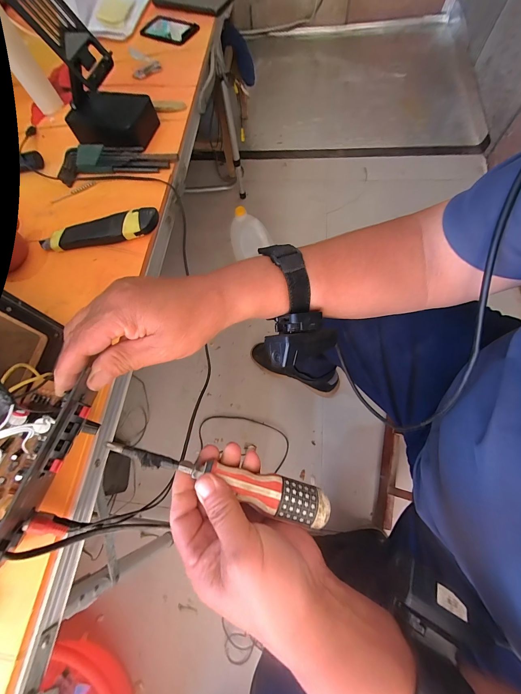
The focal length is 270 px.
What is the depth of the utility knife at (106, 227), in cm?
35.9
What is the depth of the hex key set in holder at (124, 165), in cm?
40.9
